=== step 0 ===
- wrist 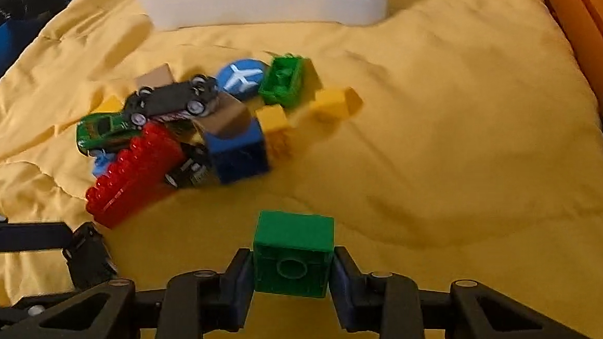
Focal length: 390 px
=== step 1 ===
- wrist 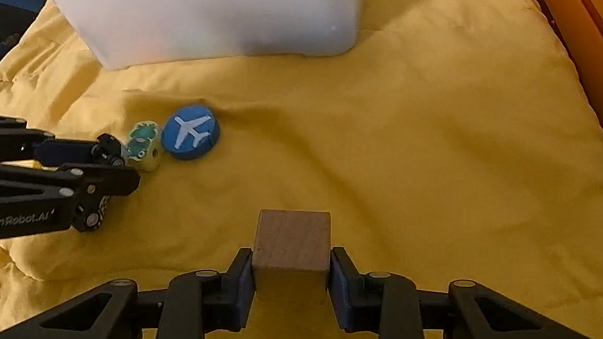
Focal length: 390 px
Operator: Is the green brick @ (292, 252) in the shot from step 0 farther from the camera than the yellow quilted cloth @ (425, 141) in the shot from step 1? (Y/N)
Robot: N.
